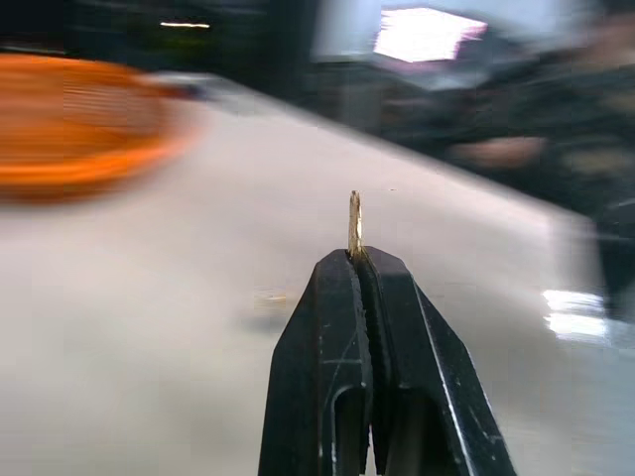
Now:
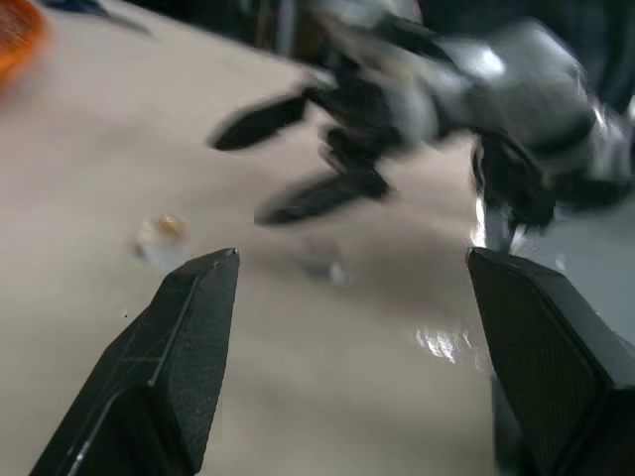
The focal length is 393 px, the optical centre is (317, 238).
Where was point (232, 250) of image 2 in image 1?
moved
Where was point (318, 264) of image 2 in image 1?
hidden
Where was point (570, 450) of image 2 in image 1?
on the gripper
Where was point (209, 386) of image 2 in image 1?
on the gripper
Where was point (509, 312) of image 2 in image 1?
on the gripper
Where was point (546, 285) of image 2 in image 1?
on the gripper
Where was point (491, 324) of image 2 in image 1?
on the gripper
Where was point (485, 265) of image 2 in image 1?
on the gripper
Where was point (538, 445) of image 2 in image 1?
on the gripper
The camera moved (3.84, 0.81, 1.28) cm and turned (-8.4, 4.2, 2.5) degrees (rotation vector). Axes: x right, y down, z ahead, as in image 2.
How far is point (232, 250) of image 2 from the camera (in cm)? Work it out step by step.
In image 1: it moved, so can't triangulate
Estimated depth ≈ 9.8 cm
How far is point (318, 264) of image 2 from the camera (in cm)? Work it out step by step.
In image 1: hidden, so can't triangulate
Estimated depth ≈ 32.5 cm
